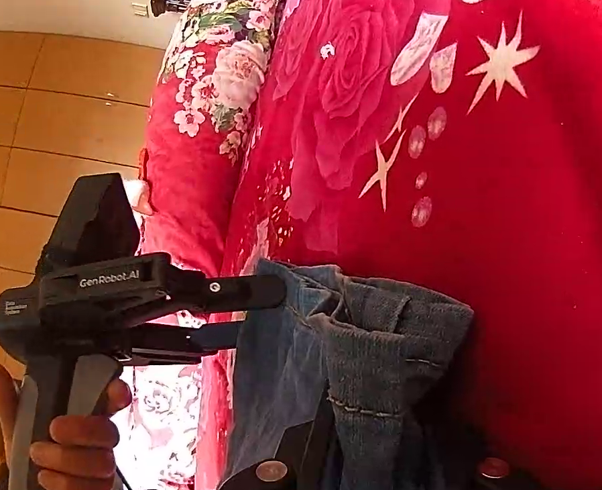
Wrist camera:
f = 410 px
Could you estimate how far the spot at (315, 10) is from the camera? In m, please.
0.421 m.
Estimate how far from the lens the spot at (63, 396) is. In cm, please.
19.7 cm.
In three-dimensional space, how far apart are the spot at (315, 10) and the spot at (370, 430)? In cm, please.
45.8 cm.
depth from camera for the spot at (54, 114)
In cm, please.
238.8 cm.
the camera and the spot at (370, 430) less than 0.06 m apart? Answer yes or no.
No.
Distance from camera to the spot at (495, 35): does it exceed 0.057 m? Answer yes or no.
Yes.
